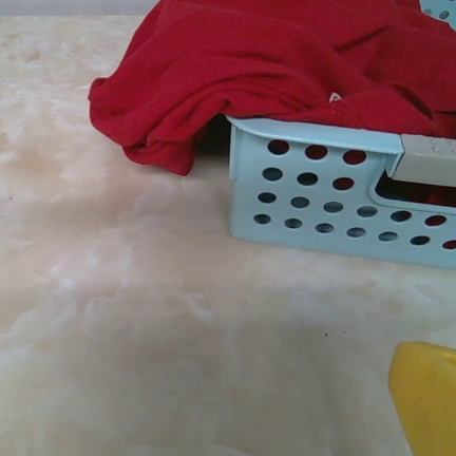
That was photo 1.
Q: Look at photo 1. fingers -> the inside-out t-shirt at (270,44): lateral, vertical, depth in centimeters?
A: right by 3.4, up by 5.9 and forward by 10.7
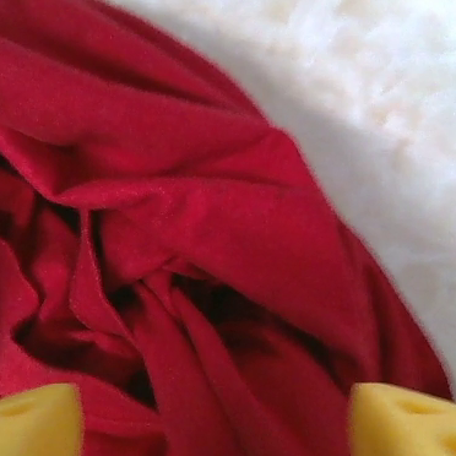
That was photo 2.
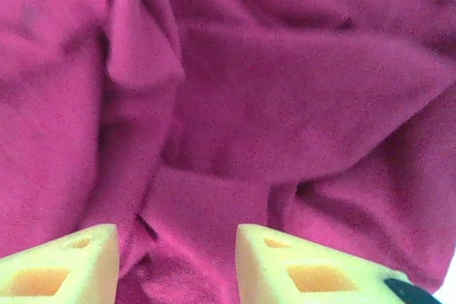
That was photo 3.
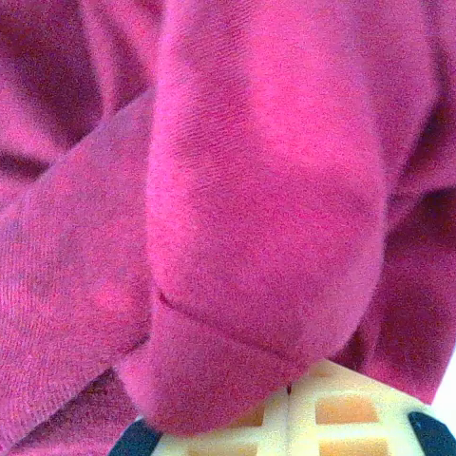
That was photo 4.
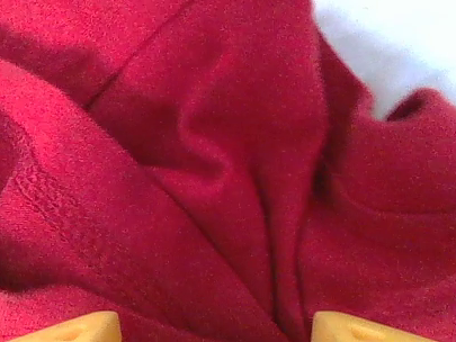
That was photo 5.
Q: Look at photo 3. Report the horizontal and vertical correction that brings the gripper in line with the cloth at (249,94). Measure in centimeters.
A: right by 3.0 and up by 1.1
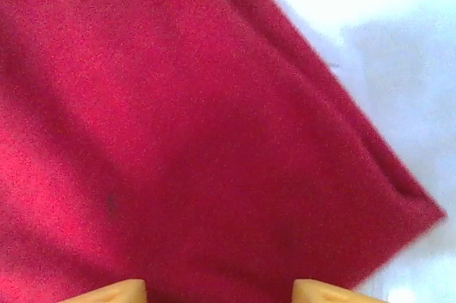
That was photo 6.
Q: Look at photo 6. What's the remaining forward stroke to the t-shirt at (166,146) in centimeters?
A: 2.8
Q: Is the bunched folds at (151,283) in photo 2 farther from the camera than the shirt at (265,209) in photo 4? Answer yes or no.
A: yes
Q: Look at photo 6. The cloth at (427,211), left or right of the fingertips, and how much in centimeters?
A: right by 5.8
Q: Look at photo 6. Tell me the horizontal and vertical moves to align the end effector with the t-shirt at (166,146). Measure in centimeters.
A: left by 1.6 and up by 3.3
